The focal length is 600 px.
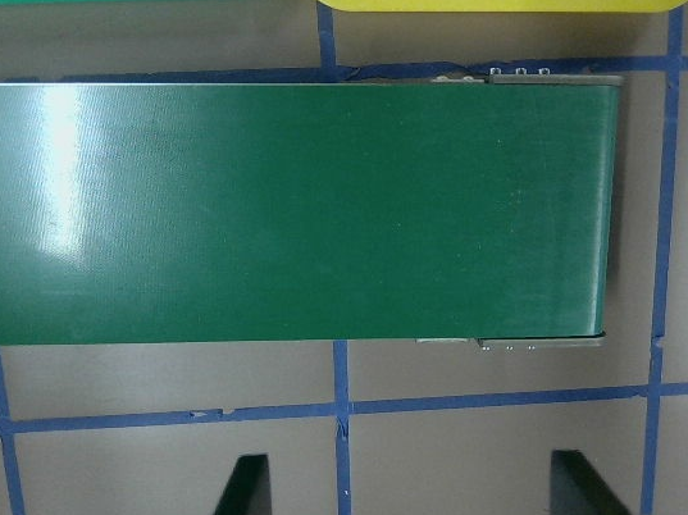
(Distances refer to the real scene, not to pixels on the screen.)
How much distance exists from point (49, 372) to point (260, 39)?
10.96 inches

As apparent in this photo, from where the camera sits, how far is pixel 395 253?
0.352m

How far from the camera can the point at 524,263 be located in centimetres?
35.4

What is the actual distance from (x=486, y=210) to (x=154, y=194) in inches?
7.57

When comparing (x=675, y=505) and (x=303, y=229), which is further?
(x=675, y=505)

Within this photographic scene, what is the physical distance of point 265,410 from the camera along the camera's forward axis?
443 mm

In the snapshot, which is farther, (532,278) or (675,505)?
(675,505)

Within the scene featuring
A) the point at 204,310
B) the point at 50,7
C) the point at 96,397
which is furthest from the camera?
the point at 96,397

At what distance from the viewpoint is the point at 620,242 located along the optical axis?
424 millimetres

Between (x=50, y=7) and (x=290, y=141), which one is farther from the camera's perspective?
(x=50, y=7)

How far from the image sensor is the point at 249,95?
33.5cm

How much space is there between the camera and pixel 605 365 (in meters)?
0.442

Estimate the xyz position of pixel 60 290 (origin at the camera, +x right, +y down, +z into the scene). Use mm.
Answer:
(-165, 19, 353)

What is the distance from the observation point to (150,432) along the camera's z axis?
445 mm

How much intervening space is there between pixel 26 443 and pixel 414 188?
1.124ft

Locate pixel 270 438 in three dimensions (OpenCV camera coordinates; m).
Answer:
(-0.055, 0.136, 0.448)

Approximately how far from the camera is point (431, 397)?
444 millimetres

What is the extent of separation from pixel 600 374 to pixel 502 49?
24.9 cm

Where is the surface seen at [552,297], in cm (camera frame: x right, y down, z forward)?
(12.6, 2.4, 35.7)

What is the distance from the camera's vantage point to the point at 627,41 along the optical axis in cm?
39.8

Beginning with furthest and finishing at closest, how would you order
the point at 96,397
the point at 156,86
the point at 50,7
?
the point at 96,397 → the point at 50,7 → the point at 156,86

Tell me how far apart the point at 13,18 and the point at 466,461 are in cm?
44.2

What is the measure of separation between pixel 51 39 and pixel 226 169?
0.526 feet
